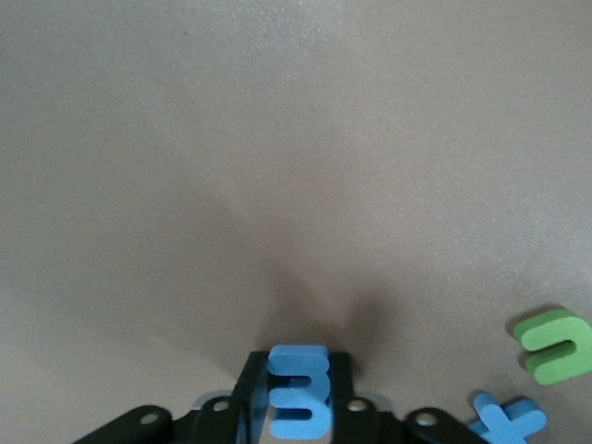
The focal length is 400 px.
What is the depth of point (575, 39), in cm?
12.8
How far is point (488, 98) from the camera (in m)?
0.133
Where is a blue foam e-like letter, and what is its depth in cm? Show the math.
Position in the image: (298, 395)
Opposite edges: (298, 345), (301, 439)
Size in pixels = sqrt((301 - 298)**2 + (439 - 345)**2) = 94 px
Actual size ~ 3.8 cm
Depth = focal length * actual size / size in pixels = 400 * 3.8 / 94 = 16.2 cm
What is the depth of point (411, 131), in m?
0.137
